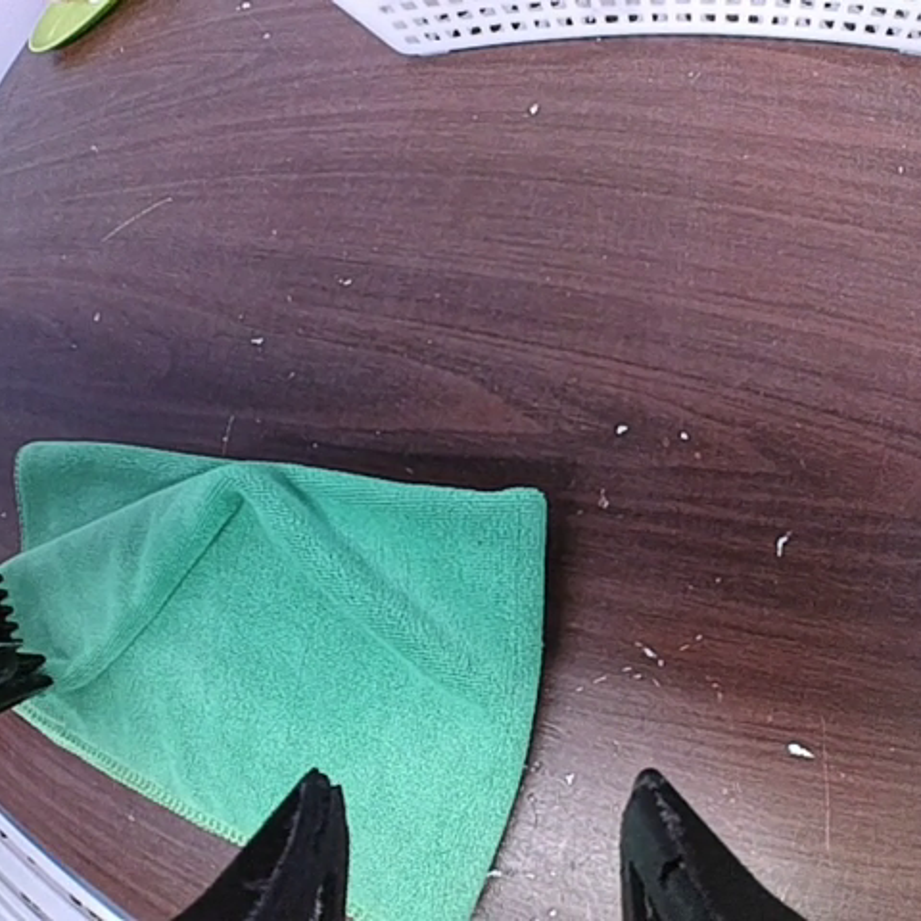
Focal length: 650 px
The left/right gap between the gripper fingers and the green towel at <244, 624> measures 9 centimeters left.
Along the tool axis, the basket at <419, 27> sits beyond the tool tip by 25 centimeters.
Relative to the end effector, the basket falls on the left.
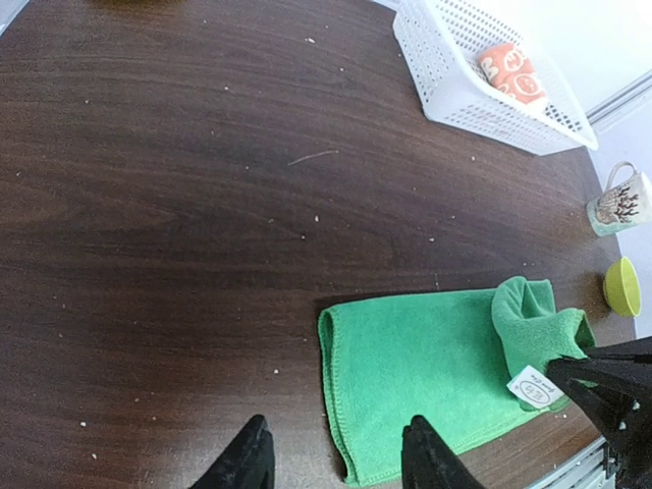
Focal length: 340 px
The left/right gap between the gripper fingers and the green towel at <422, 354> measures 7 centimeters right.
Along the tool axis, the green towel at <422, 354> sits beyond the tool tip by 16 centimeters.
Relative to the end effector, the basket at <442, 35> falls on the right.
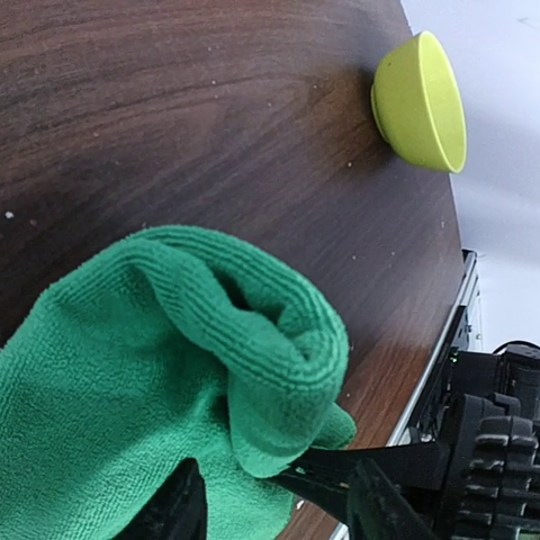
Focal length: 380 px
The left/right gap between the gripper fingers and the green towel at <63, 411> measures 6 centimeters left.
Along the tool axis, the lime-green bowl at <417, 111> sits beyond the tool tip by 18 centimeters.
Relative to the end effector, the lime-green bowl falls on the right.
